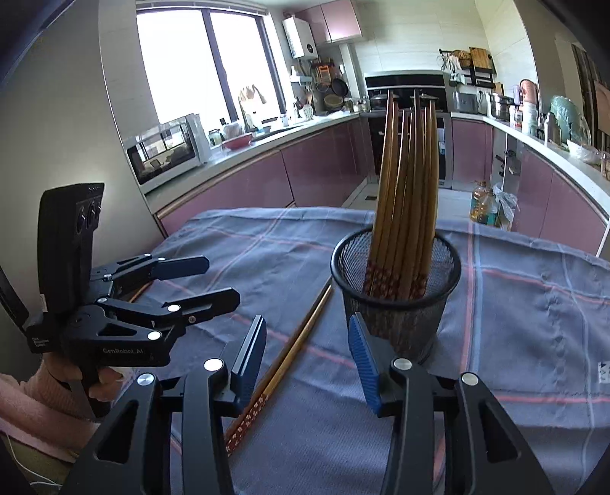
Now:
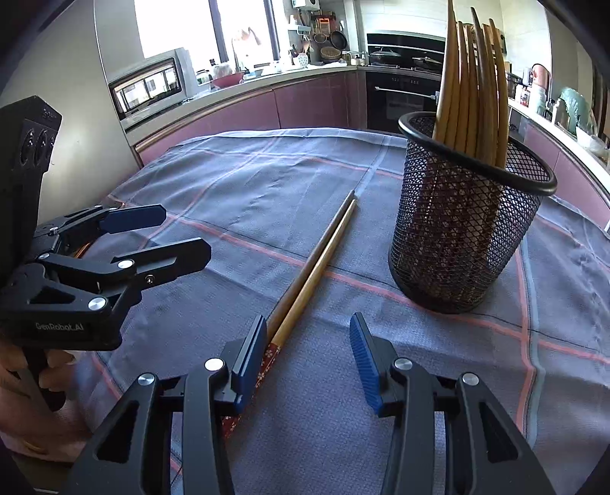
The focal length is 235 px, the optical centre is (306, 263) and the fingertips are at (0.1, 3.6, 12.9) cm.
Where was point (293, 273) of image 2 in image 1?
[281, 346]
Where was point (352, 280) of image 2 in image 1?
[321, 353]
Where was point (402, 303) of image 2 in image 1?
[352, 368]
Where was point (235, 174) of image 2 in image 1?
[243, 259]
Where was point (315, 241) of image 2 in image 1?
[298, 321]
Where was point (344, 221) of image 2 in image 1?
[321, 303]
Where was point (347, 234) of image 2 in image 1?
[322, 314]
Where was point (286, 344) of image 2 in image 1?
[274, 393]
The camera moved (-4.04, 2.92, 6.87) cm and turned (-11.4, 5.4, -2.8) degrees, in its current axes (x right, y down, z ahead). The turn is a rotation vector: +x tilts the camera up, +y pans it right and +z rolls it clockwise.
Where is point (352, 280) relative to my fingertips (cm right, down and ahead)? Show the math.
Same point in image 1: (321, 353)
Lens distortion: small
Without the rotation = (321, 353) rotated by (11.4, -5.4, 2.8) degrees = (295, 303)
Shift in x = 295 - 352 = -57 px
Pixels from centre = 295 - 306 = -11 px
Depth = (focal length * move right - pixels from centre * move ahead) / shift = (235 * (-4.04) - (-11) * 6.87) / (-57) = (-949.4 - (-75.57)) / (-57) = -873.83 / (-57) = 15.3 cm
Right of the camera = (x - centre x) * depth / focal length = (352 - 306) * 15.3 / 235 = 3.0 cm
Down from the camera = (y - centre y) * depth / focal length = (280 - 263) * 15.3 / 235 = 1.1 cm
From the fingertips = (right, down, depth) - fingertips = (3.0, 1.1, 15.3) - (0.1, 3.6, 12.9) = (2.9, -2.5, 2.4) cm
Between the fingers? no
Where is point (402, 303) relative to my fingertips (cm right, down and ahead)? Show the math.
Same point in image 1: (352, 368)
Lens distortion: small
Without the rotation = (352, 368) rotated by (11.4, -5.4, 2.8) degrees = (323, 316)
Shift in x = 323 - 402 = -79 px
Pixels from centre = 323 - 306 = 17 px
Depth = (focal length * move right - pixels from centre * move ahead) / shift = (235 * (-4.04) - 17 * 6.87) / (-79) = (-949.4 - 116.79) / (-79) = -1066.19 / (-79) = 13.5 cm
Right of the camera ~ 5.9 cm
Down from the camera ~ 2.5 cm
From the fingertips = (right, down, depth) - fingertips = (5.9, 2.5, 13.5) - (0.1, 3.6, 12.9) = (5.8, -1.1, 0.6) cm
Between the fingers? no
